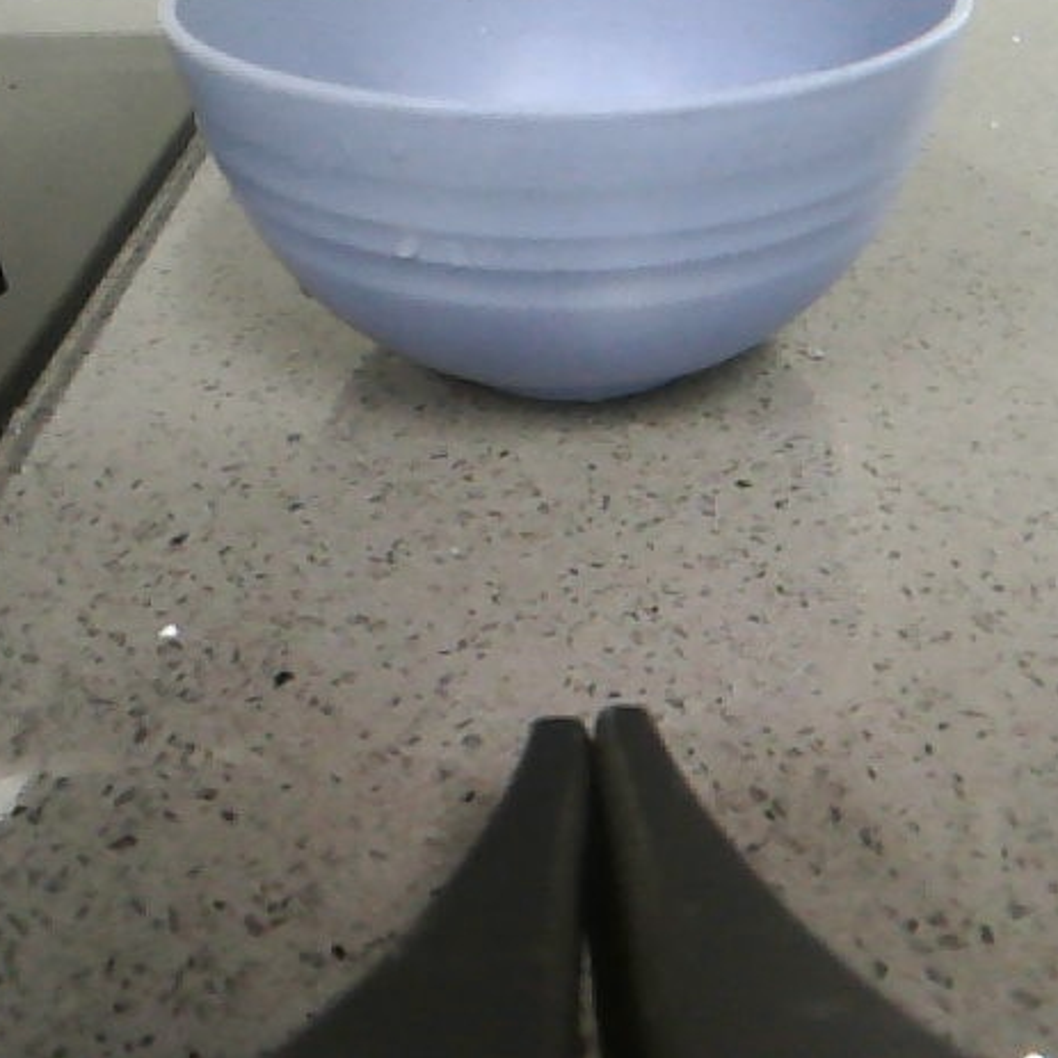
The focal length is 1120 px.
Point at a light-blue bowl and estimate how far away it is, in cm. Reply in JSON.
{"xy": [567, 172], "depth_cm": 16.8}
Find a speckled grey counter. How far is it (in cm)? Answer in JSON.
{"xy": [549, 558], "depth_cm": 19.3}
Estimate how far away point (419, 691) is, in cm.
16.9
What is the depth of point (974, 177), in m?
0.33
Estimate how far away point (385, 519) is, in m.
0.20
